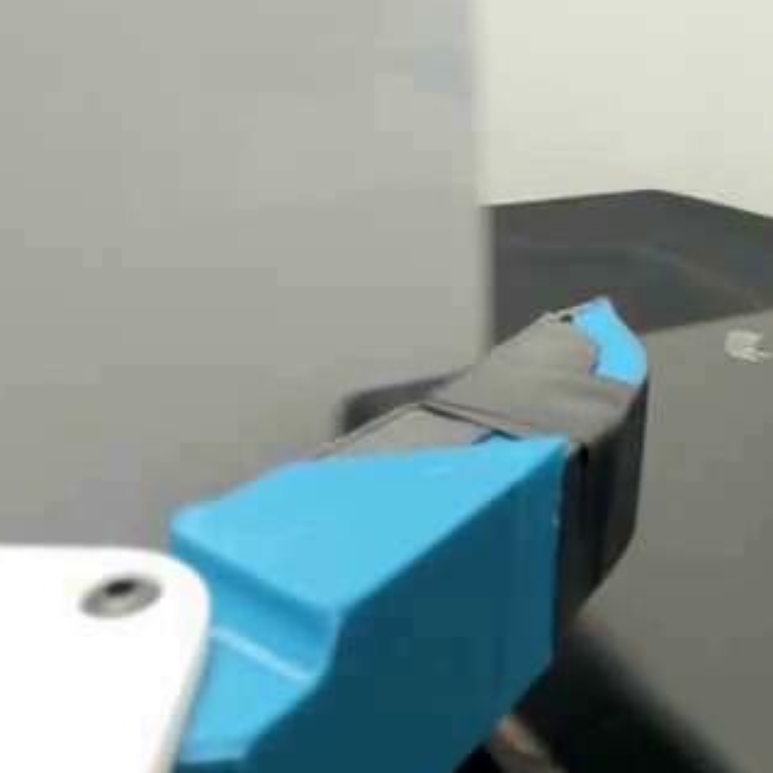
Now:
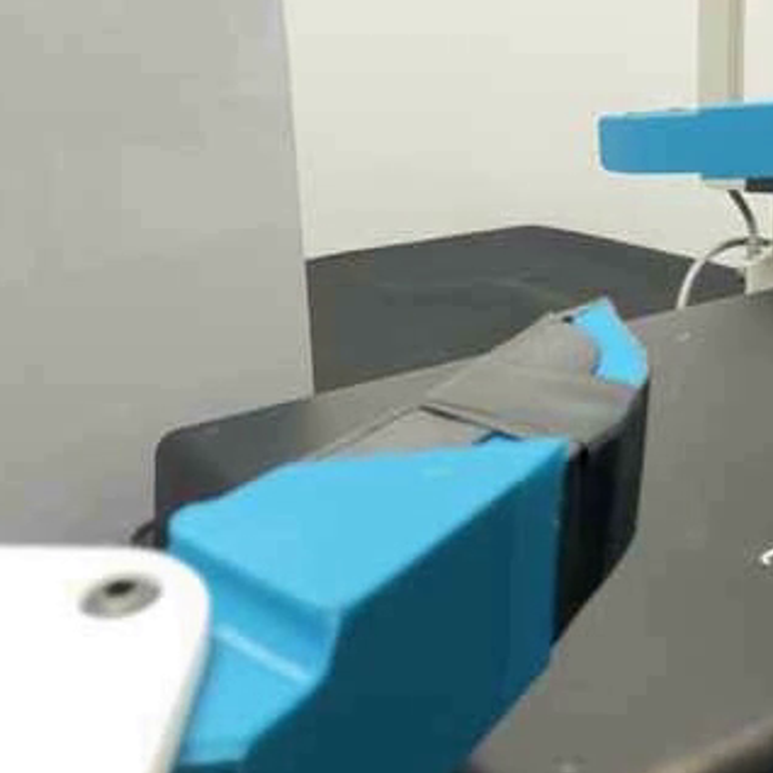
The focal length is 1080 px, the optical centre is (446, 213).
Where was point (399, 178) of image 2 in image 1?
[525, 138]
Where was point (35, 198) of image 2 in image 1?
[221, 140]
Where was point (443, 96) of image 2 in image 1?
[574, 54]
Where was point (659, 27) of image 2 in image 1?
out of view
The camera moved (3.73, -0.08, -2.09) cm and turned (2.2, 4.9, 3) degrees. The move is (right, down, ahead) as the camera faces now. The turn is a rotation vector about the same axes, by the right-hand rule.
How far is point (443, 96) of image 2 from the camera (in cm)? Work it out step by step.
Match in image 1: (574, 54)
Lens distortion: small
With the camera's turn undone = (574, 54) rotated by (-2.2, -4.9, -3) degrees = (473, 93)
Parallax in x = 473 − 443 = 30 px
Pixels from centre = 473 − 446 = 27 px
Depth = (focal length × move right − pixels from centre × move ahead) ÷ parallax = (1080 × 3.73 − 27 × (-2.09)) ÷ 30 = (4028.4 − (-56.43)) ÷ 30 = 4084.83 ÷ 30 = 136.2 cm
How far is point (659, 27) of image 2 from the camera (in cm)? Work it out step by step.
Match in image 1: out of view, so can't triangulate
Estimated depth ≈ 124.1 cm
